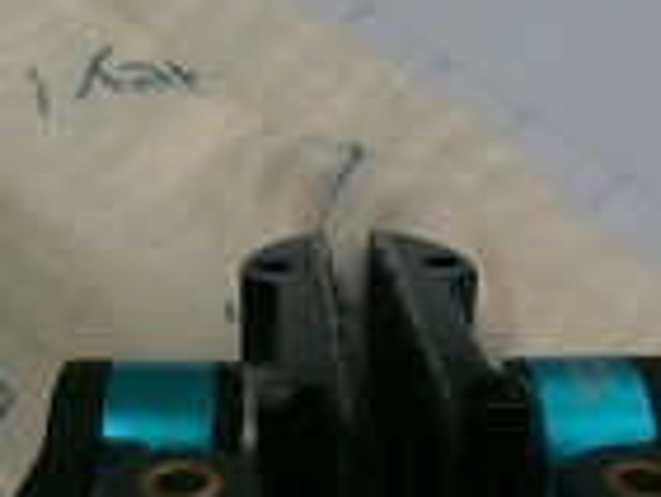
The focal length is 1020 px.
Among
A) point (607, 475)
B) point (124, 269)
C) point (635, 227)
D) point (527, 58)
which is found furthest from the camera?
point (527, 58)

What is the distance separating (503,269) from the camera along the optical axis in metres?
0.15

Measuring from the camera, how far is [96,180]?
12.9 cm

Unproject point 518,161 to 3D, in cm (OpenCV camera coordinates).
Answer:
(3.1, -1.4, 17.5)

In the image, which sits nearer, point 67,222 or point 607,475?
point 607,475

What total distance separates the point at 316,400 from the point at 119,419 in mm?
17

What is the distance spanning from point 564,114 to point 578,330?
54mm

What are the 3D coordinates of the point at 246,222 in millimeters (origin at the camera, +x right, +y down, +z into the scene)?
(-10, -3, 122)

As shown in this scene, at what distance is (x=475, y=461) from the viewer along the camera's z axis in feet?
0.25

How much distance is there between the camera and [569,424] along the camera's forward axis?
0.264 feet

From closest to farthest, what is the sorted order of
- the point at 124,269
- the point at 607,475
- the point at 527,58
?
1. the point at 607,475
2. the point at 124,269
3. the point at 527,58

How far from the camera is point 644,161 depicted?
0.18 m

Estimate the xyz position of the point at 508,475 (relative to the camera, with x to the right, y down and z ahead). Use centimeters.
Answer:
(1.3, 1.7, 7.7)

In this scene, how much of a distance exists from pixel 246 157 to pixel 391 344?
0.04 m

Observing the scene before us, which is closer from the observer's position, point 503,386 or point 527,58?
point 503,386

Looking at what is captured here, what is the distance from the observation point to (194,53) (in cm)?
17.3

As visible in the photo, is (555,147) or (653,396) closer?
(653,396)

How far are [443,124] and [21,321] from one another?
0.08 meters

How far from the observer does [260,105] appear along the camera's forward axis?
16.7 centimetres

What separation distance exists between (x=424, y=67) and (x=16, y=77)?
0.08 meters

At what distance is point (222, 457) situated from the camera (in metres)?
0.07

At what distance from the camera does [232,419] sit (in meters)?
0.08

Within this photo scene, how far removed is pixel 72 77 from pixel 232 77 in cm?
3.4
